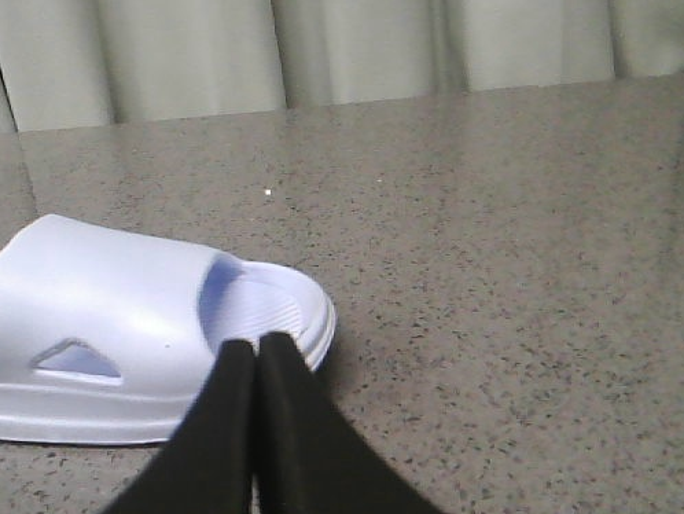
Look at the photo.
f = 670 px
Does the TCP fall short of the slipper at (74, 327) after 60 mm along its heading? -> yes
Which way is the slipper at (74, 327) from the fingertips, left or right, and how far in millimeters? Roughly is fine. -> 62 mm left, more or less.
